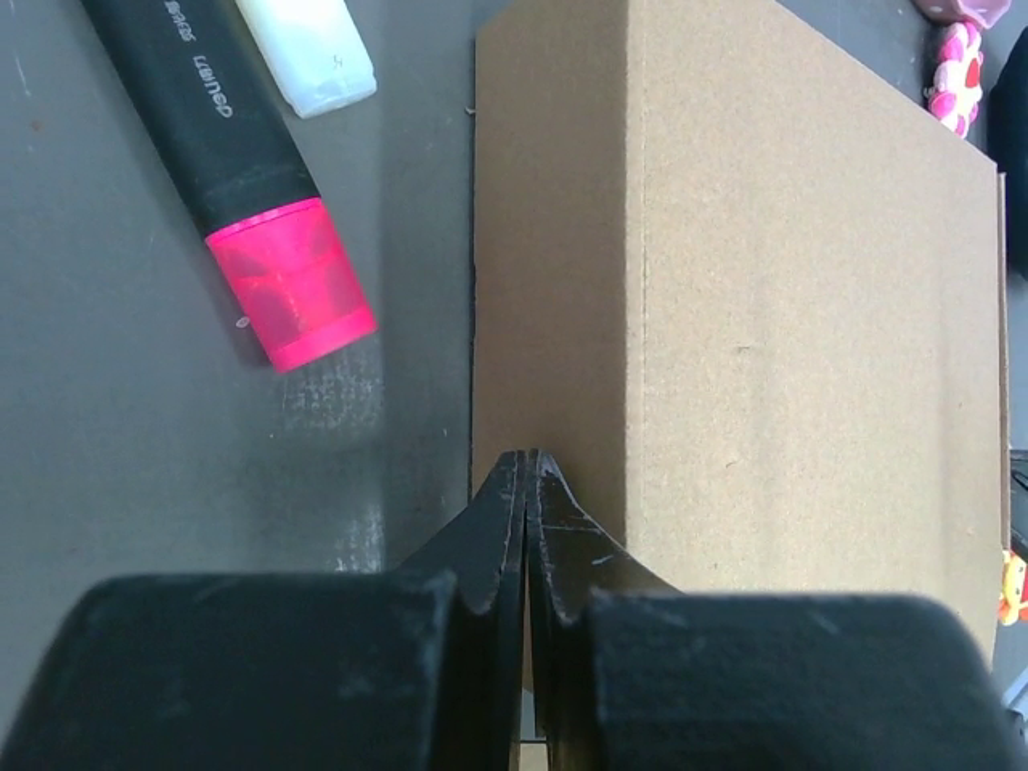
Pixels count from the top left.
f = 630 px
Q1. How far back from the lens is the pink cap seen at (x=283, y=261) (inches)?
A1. The pink cap seen at (x=283, y=261) lies at roughly 5.2 in from the camera.

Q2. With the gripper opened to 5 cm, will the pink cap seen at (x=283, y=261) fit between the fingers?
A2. Yep.

